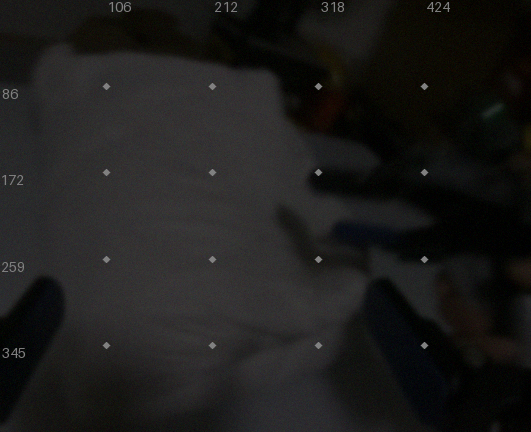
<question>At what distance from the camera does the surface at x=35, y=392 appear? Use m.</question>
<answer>About 0.17 m.</answer>
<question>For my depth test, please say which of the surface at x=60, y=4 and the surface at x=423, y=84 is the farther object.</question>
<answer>That's the surface at x=423, y=84.</answer>
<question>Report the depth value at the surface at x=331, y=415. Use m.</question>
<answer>About 0.26 m from the camera.</answer>
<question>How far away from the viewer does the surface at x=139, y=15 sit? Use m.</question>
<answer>The depth is 1.26 m.</answer>
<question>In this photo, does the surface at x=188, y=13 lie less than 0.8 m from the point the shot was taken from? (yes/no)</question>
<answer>No</answer>
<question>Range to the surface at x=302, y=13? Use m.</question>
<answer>Its depth is about 1.53 m.</answer>
